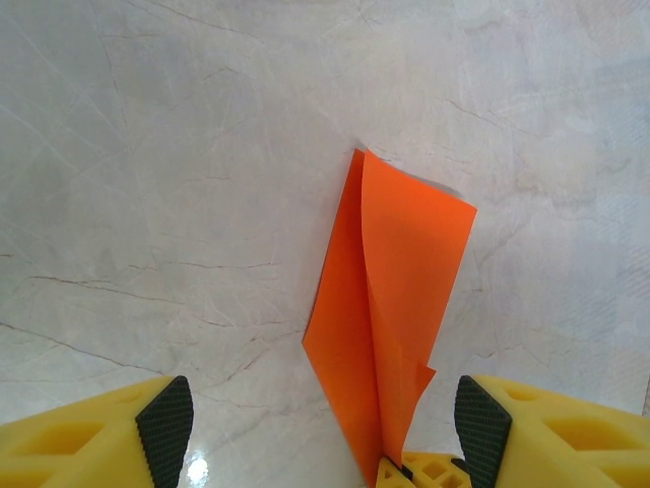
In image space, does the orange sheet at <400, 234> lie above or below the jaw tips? Above.
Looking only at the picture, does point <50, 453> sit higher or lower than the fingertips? Lower.
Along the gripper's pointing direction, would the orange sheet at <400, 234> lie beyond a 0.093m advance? Yes.
